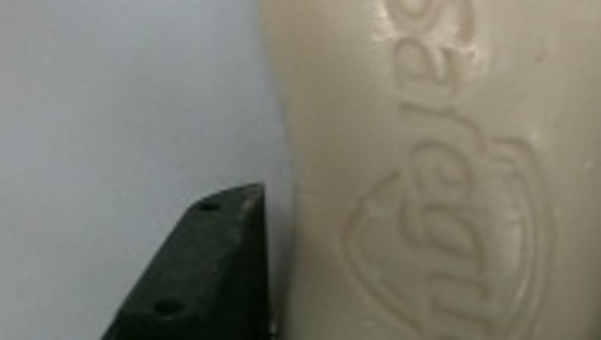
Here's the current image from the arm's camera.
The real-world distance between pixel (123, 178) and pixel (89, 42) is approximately 2.1 cm.
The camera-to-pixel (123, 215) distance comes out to 11.5 cm.
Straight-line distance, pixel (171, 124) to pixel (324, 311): 4.7 cm.
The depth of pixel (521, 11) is 7.5 cm.
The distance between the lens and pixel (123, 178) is 11.5 cm.
